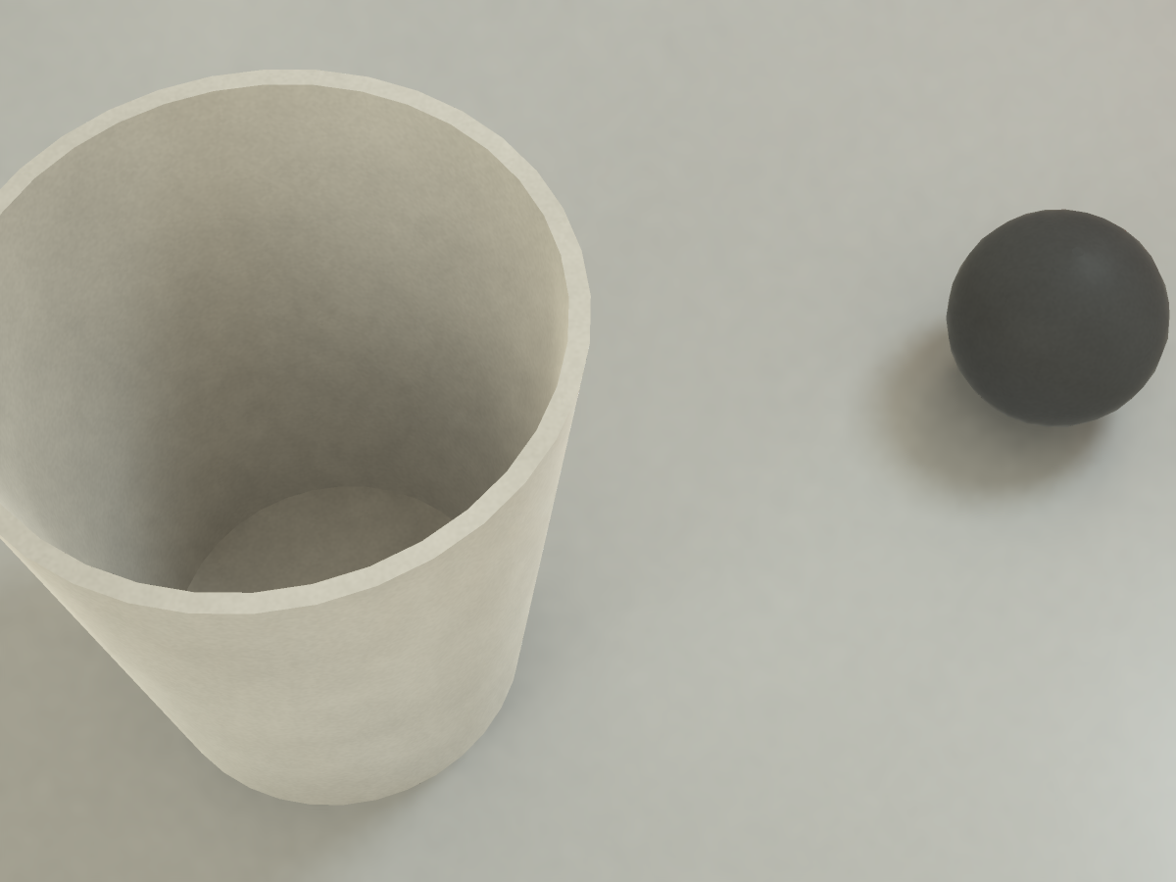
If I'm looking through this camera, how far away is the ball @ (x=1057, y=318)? approx. 34.5 centimeters
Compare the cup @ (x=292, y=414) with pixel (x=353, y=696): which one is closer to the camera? pixel (x=353, y=696)
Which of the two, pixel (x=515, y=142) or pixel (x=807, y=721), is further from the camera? pixel (x=515, y=142)
